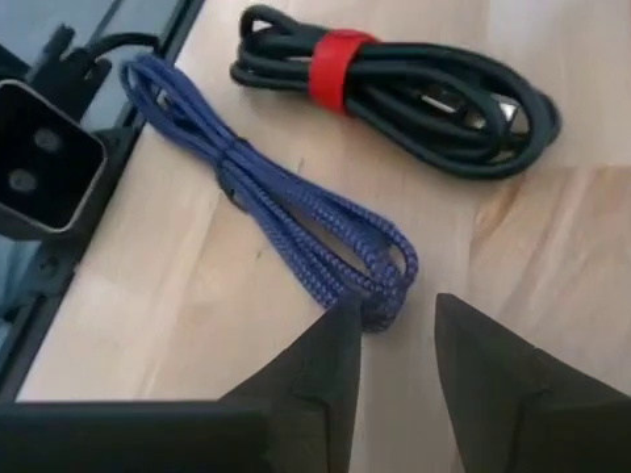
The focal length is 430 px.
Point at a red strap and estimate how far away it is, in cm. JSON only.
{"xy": [335, 66], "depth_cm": 13.3}
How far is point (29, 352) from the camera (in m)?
0.154
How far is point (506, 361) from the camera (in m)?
0.070
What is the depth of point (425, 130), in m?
0.124
